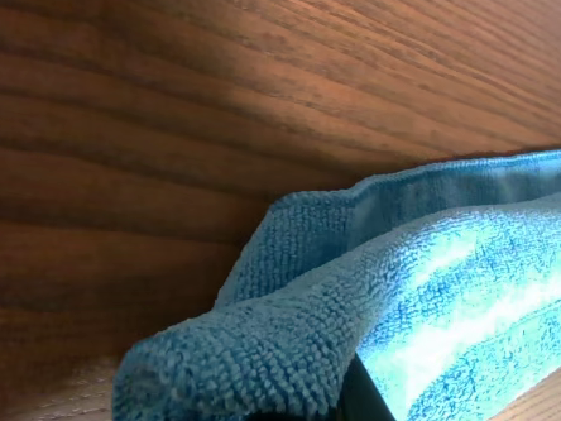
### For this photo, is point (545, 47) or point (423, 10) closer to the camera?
Point (423, 10).

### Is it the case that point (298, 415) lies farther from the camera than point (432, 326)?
No.

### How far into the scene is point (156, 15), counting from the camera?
11.6 centimeters.

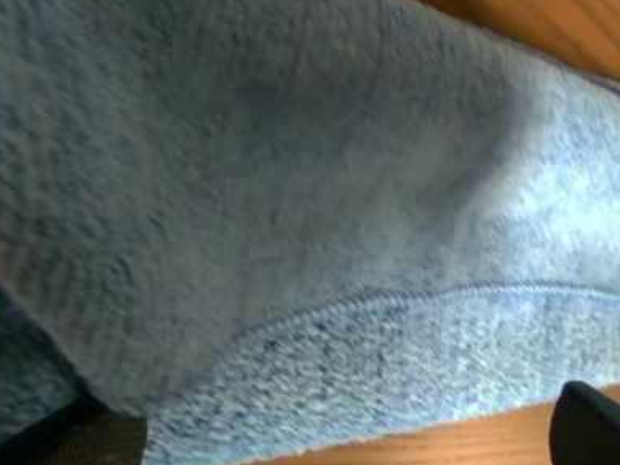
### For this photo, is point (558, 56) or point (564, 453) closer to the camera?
Point (564, 453).

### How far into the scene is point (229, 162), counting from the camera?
8.7 centimeters.

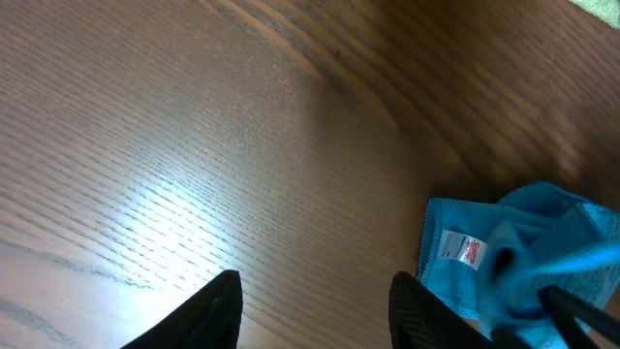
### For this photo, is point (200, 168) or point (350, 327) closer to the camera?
Point (200, 168).

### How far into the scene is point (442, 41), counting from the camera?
21.8 centimeters.

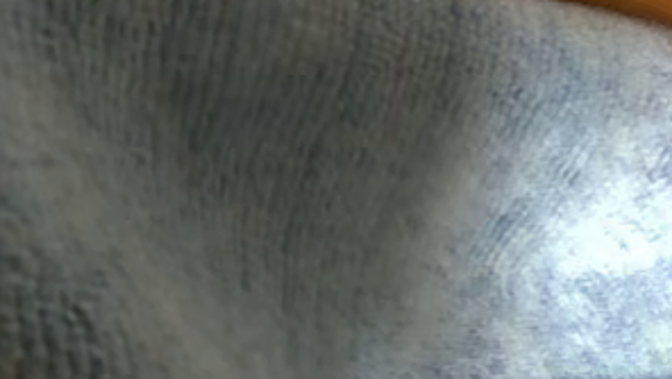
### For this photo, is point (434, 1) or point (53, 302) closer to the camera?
Point (53, 302).

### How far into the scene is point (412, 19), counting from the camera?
11.5 centimeters.

